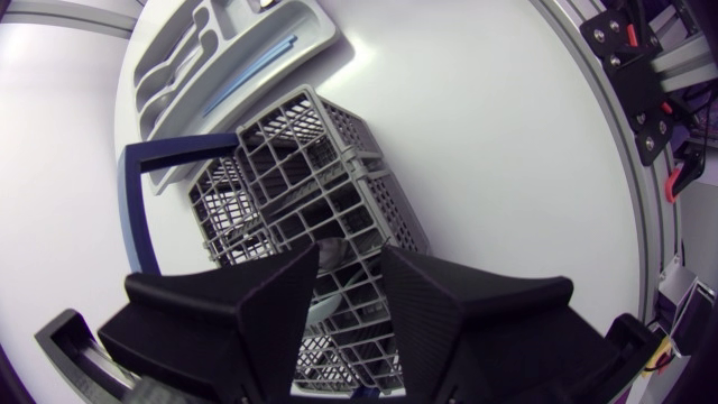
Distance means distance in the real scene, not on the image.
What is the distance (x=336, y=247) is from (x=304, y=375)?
0.460ft

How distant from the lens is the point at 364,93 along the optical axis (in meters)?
0.254

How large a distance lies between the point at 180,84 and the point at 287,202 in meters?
0.336

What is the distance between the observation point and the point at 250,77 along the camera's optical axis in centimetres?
29.7

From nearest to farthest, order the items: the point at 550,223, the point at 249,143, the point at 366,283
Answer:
the point at 366,283 → the point at 249,143 → the point at 550,223

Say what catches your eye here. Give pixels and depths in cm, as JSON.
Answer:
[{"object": "blue handle", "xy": [134, 202], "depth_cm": 8.1}]

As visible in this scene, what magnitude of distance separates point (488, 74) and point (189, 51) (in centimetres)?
44.7

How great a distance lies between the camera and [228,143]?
0.512 feet

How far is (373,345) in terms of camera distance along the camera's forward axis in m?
0.151

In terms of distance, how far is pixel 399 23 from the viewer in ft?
0.759

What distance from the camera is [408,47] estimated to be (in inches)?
9.14

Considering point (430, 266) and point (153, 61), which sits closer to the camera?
point (430, 266)

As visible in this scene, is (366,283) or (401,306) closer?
(401,306)

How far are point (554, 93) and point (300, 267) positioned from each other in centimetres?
27.8

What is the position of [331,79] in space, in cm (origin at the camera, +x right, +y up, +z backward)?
(-1.9, 11.5, -26.4)

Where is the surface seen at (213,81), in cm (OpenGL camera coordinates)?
(-18.5, 14.0, -29.5)

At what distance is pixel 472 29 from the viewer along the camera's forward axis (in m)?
0.207

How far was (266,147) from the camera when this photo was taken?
16.9cm
